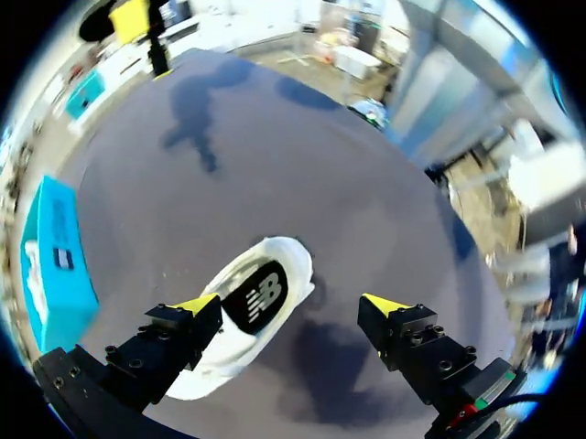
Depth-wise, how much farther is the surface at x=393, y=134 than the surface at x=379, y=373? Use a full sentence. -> The front-to-back separation from the surface at x=379, y=373 back to the surface at x=393, y=134 is 39.4 cm.
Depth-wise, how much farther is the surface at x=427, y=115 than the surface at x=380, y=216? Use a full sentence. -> The front-to-back separation from the surface at x=380, y=216 back to the surface at x=427, y=115 is 12.9 cm.
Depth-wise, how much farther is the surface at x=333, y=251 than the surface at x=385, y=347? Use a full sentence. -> The front-to-back separation from the surface at x=385, y=347 back to the surface at x=333, y=251 is 19.0 cm.
